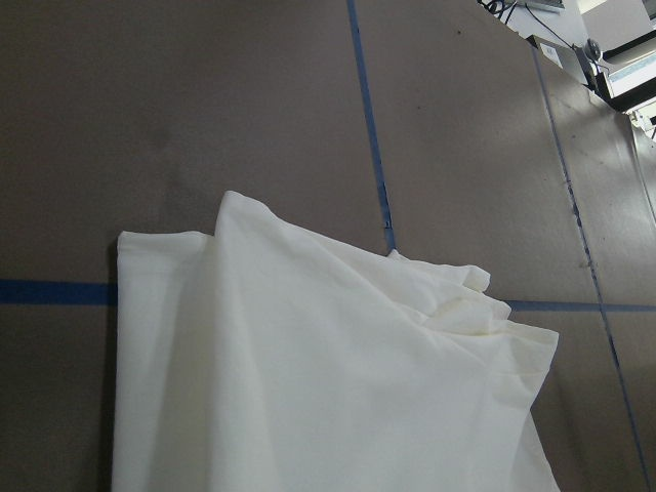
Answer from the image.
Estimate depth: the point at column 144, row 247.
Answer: approximately 230 millimetres
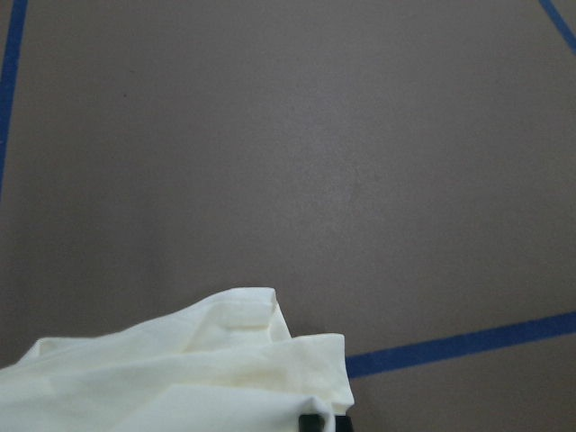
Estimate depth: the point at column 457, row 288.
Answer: approximately 221 millimetres
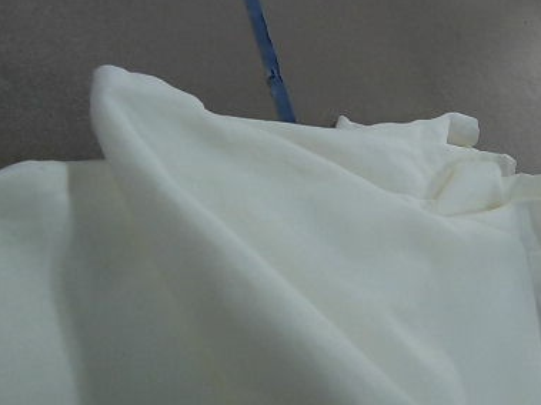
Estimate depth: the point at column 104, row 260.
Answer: approximately 215 millimetres
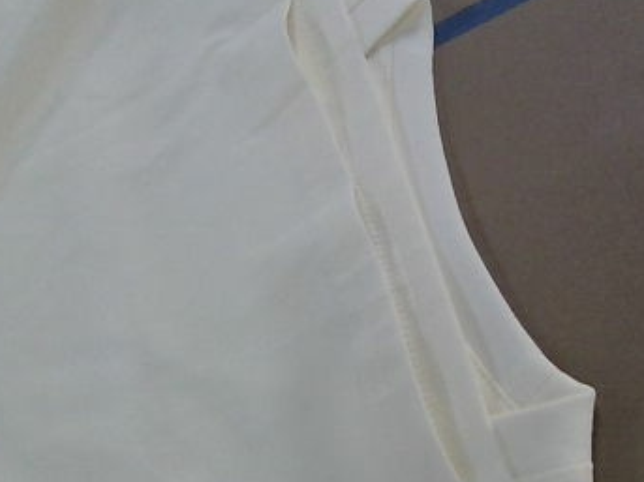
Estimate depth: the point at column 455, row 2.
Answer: approximately 338 millimetres
